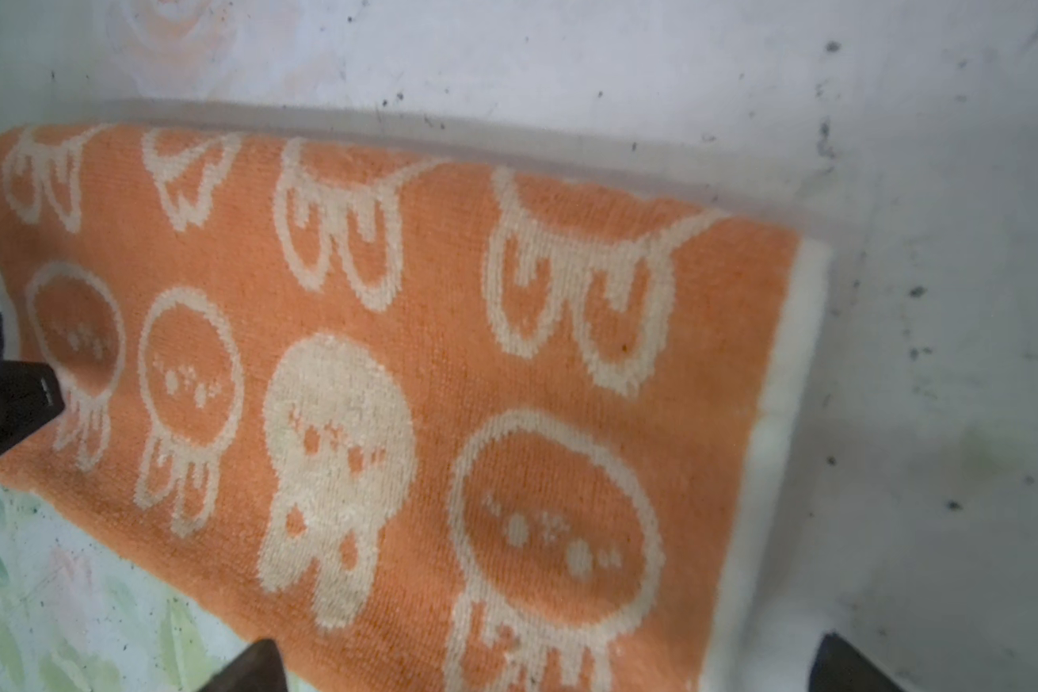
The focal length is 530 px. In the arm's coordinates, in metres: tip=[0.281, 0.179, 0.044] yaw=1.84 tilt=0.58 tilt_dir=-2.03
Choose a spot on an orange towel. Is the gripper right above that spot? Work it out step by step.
Orange towel: at (431, 387)
Going straight down, the gripper lands at: (578, 617)
Offset right in the picture ≈ -0.035 m
Offset up in the picture ≈ 0.044 m
Picture right, in the arm's axes = (cos(yaw), sin(yaw)) = (cos(1.84), sin(1.84)) = (-0.266, 0.964)
Picture up, in the arm's axes = (-sin(yaw), cos(yaw)) = (-0.964, -0.266)
Move = offset right × picture right + offset up × picture up = -0.035 × (-0.266, 0.964) + 0.044 × (-0.964, -0.266) = (-0.033, -0.045) m
Goal = tip + move = (0.281, 0.179) + (-0.033, -0.045) = (0.248, 0.134) m
Length of the move = √((-0.033)² + (-0.045)²) = 0.056 m
Lined up (within 0.02 m)? 0.056 ≥ 0.02, so no
